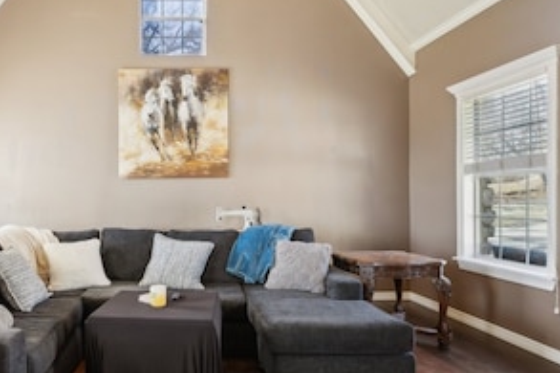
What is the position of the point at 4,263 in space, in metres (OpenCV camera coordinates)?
(-1.87, 0.52, 2.58)

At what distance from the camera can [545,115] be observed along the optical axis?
3.70 meters

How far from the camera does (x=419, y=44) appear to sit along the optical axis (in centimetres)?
499

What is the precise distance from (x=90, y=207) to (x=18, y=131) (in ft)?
3.57

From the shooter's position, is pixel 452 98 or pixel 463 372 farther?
pixel 452 98

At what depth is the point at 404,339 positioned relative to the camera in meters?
2.74

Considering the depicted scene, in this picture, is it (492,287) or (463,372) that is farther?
(492,287)

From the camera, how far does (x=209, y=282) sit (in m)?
3.78

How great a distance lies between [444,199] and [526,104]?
1112 millimetres

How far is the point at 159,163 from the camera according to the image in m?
4.33

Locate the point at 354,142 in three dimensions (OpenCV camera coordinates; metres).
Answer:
(0.66, -0.44, 4.92)

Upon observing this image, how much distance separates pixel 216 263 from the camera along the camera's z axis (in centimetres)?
388

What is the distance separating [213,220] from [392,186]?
192cm

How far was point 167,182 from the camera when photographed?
4377 mm

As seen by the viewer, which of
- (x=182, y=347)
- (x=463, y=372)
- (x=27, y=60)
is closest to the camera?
(x=182, y=347)

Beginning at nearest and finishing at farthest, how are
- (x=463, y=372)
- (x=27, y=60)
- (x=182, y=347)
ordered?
(x=182, y=347)
(x=463, y=372)
(x=27, y=60)

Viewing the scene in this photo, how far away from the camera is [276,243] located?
383cm

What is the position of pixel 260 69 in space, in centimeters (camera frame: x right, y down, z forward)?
(-29, -119, 466)

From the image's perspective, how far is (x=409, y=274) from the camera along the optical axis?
12.2 feet

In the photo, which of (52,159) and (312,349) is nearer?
(312,349)

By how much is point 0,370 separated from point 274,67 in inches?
151

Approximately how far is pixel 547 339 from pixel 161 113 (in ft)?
11.8

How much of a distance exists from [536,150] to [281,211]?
209 cm
